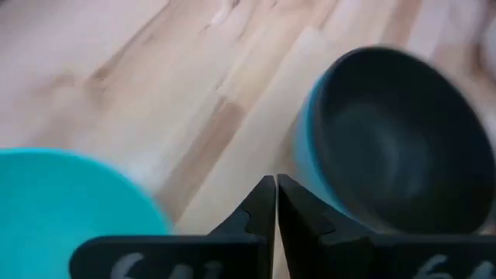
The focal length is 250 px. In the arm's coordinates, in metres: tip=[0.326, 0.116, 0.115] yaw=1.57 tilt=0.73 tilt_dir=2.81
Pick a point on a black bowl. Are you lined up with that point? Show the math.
Black bowl: pixel (405, 159)
Going straight down, the gripper lands at: (224, 207)
Error right in the image ≈ 0.162 m
Error up in the image ≈ 0.043 m
Image right, in the arm's axes = (cos(yaw), sin(yaw)) = (cos(1.57), sin(1.57)) = (0.001, 1.000)
Image up, in the arm's axes = (-sin(yaw), cos(yaw)) = (-1.000, 0.001)
Move = error right × image right + error up × image up = 0.162 × (0.001, 1.000) + 0.043 × (-1.000, 0.001) = (-0.043, 0.162) m
Goal = tip + move = (0.326, 0.116) + (-0.043, 0.162) = (0.283, 0.278) m
Distance to move = √((-0.043)² + 0.162²) = 0.168 m
Lined up (within 0.02 m)? 0.168 ≥ 0.02, so no
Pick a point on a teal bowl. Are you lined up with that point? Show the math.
Teal bowl: pixel (71, 201)
Going straight down, the gripper lands at: (224, 207)
Error right in the image ≈ -0.099 m
Error up in the image ≈ -0.003 m
Image right, in the arm's axes = (cos(yaw), sin(yaw)) = (cos(1.57), sin(1.57)) = (0.001, 1.000)
Image up, in the arm's axes = (-sin(yaw), cos(yaw)) = (-1.000, 0.001)
Move = error right × image right + error up × image up = -0.099 × (0.001, 1.000) + (-0.003) × (-1.000, 0.001) = (0.003, -0.099) m
Goal = tip + move = (0.326, 0.116) + (0.003, -0.099) = (0.329, 0.017) m
Distance to move = √(0.003² + (-0.099)²) = 0.099 m
Lined up (within 0.02 m)? 0.099 ≥ 0.02, so no
